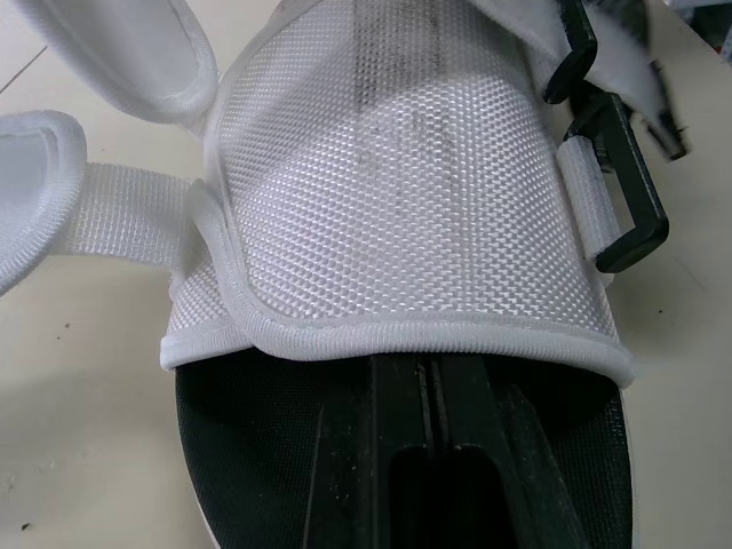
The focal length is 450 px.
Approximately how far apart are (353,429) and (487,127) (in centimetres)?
6.7

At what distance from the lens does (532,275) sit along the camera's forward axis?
0.080 meters

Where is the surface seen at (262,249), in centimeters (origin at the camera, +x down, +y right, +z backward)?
(-0.5, -2.1, -9.3)

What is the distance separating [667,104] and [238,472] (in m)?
0.137

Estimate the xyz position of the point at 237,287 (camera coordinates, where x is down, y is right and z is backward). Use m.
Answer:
(0.003, -0.026, -0.092)

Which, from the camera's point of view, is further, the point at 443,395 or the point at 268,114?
the point at 268,114

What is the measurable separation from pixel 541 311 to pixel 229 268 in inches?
2.48

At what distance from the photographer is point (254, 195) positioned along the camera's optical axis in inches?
3.97

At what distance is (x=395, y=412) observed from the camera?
62 mm

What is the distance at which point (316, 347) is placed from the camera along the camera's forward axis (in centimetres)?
7.4

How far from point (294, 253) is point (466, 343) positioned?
1.49 inches

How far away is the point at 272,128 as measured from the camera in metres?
0.105

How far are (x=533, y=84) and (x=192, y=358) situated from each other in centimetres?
10.2

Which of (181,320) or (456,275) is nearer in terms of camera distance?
(456,275)

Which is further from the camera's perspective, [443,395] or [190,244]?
[190,244]

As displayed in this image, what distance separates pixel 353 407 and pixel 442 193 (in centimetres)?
4.3

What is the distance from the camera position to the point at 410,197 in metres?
0.084

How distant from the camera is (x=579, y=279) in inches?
3.41

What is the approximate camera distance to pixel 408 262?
3.05 inches

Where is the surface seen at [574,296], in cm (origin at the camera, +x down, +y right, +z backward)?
(0.4, 3.9, -8.3)

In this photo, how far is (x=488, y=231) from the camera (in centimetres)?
8.2
